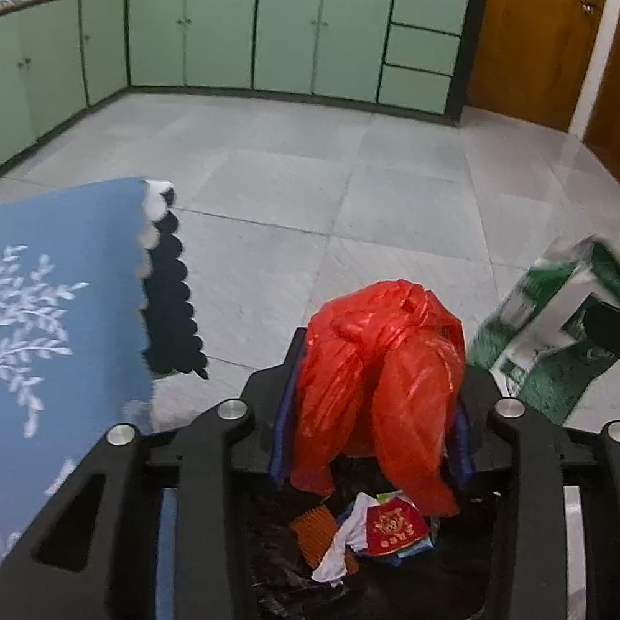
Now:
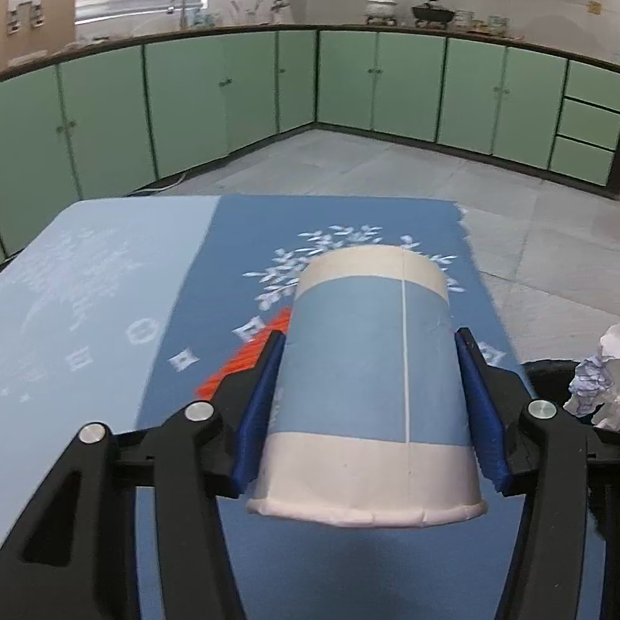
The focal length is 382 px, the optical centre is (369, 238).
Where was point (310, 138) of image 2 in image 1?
[122, 105]
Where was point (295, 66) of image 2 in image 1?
[101, 30]
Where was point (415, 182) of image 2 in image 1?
[225, 136]
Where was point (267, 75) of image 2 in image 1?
[71, 45]
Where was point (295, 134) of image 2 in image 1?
[107, 103]
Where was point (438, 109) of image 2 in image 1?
[251, 52]
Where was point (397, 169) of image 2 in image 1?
[207, 124]
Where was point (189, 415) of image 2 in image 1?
on the gripper
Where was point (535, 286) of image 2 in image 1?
[357, 239]
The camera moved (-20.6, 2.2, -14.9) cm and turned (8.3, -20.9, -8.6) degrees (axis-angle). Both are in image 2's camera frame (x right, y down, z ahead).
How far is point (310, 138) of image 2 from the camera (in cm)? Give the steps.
Match in image 1: (122, 105)
Lens distortion: too large to triangulate
Depth ≈ 247.4 cm
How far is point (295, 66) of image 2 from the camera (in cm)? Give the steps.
Match in image 1: (101, 30)
Lens distortion: too large to triangulate
Depth ≈ 228.2 cm
